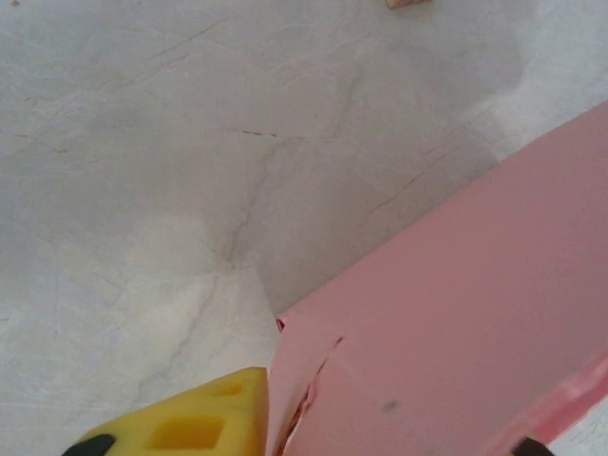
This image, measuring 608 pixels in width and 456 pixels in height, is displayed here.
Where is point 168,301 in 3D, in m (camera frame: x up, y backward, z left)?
(-0.035, -0.200, 0.065)

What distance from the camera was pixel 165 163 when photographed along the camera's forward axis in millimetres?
206

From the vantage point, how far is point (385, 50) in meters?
0.23

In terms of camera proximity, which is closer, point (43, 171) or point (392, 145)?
point (43, 171)

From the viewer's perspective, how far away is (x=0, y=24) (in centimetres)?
19.8

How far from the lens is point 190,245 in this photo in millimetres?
204

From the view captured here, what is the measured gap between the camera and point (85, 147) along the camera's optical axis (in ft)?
0.66

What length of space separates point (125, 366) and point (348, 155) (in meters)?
0.15

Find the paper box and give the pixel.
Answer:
(477, 328)

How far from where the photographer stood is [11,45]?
0.651ft

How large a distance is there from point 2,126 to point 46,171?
29 mm

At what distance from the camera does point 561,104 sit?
0.25 meters

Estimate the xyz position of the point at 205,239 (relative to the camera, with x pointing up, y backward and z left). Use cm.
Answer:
(-0.6, -20.6, 4.9)

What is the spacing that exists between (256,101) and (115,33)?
0.08 meters

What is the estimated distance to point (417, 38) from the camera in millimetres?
235

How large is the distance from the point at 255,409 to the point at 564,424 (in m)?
0.23

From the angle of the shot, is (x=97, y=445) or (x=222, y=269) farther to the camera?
(x=222, y=269)

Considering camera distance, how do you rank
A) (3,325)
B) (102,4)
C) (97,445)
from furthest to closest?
1. (102,4)
2. (3,325)
3. (97,445)

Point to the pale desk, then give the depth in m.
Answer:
[126,188], 0.202 m
